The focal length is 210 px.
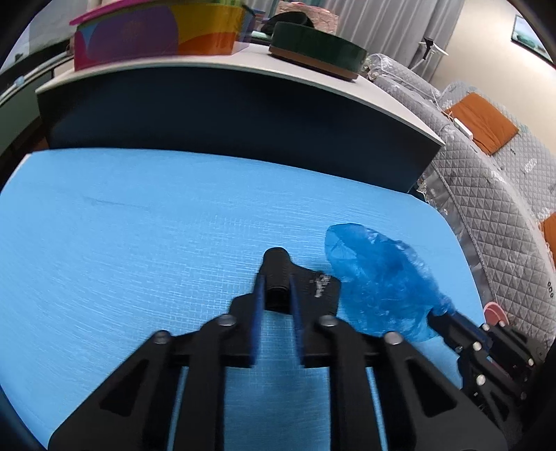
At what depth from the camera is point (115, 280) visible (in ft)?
0.37

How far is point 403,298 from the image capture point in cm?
10.7

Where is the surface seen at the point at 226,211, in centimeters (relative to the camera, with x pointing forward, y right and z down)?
(17.2, -4.3, -1.2)

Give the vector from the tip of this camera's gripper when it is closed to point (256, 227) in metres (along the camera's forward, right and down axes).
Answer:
(0.040, -0.017, -0.034)

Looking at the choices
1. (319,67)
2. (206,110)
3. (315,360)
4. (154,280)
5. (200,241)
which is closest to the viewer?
(315,360)

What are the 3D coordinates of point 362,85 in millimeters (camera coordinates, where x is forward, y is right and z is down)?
(261, 130, -218)

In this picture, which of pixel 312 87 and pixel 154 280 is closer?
pixel 154 280

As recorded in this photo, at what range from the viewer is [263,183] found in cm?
20.3

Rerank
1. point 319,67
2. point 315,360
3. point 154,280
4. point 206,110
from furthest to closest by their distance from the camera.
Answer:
point 319,67
point 206,110
point 154,280
point 315,360

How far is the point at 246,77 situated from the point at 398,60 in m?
2.28

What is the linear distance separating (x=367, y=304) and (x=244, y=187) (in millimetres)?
142

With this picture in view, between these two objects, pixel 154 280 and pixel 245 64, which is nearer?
pixel 154 280

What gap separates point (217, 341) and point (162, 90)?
21.7cm

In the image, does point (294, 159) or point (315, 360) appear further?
point (294, 159)

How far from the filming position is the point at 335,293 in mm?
111

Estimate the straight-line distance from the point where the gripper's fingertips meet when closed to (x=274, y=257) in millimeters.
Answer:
20

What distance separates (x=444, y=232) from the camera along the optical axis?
0.822 feet

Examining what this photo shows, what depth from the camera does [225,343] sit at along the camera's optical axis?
0.220ft

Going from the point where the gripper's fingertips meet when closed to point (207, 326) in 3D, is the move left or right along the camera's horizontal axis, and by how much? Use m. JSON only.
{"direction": "left", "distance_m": 0.026}

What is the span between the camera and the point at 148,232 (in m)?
0.14

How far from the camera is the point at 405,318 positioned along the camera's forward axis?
10.9 cm

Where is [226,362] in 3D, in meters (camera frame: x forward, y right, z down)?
(0.063, -0.018, 0.048)

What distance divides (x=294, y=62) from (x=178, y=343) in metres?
0.30

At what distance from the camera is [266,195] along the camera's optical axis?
195 mm

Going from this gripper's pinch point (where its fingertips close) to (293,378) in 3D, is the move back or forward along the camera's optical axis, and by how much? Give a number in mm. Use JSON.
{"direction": "back", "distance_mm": 22}

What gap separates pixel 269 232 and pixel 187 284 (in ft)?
0.25

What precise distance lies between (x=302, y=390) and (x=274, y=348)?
0.04 metres
